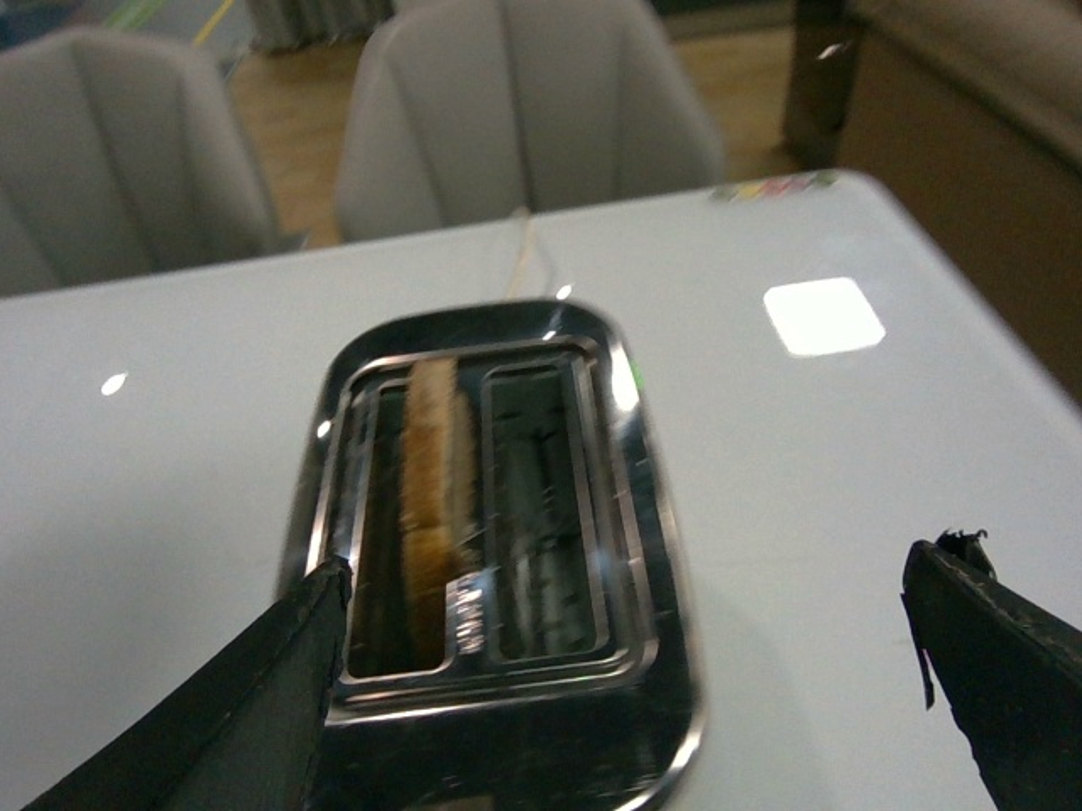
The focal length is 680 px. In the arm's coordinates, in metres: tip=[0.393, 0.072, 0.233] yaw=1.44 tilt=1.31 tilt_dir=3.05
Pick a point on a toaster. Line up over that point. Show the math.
Toaster: pixel (508, 703)
Spot straight below the gripper: below the image
Error right in the image ≈ -0.035 m
Error up in the image ≈ 0.029 m
Image right, in the arm's axes = (cos(yaw), sin(yaw)) = (cos(1.44), sin(1.44)) = (0.130, 0.991)
Image up, in the arm's axes = (-sin(yaw), cos(yaw)) = (-0.991, 0.130)
Move = error right × image right + error up × image up = -0.035 × (0.130, 0.991) + 0.029 × (-0.991, 0.130) = (-0.033, -0.031) m
Target = tip + move = (0.393, 0.072) + (-0.033, -0.031) = (0.360, 0.041) m
Distance to move = √((-0.033)² + (-0.031)²) = 0.045 m
Lined up before the move (within 0.02 m)? 0.045 ≥ 0.02, so no
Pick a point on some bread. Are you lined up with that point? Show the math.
Bread: pixel (433, 467)
Spot straight below the gripper: below the image
Error right in the image ≈ -0.061 m
Error up in the image ≈ 0.104 m
Image right, in the arm's axes = (cos(yaw), sin(yaw)) = (cos(1.44), sin(1.44)) = (0.130, 0.991)
Image up, in the arm's axes = (-sin(yaw), cos(yaw)) = (-0.991, 0.130)
Move = error right × image right + error up × image up = -0.061 × (0.130, 0.991) + 0.104 × (-0.991, 0.130) = (-0.111, -0.047) m
Target = tip + move = (0.393, 0.072) + (-0.111, -0.047) = (0.282, 0.025) m
Distance to move = √((-0.111)² + (-0.047)²) = 0.121 m
Lined up (within 0.02 m)? 0.121 ≥ 0.02, so no
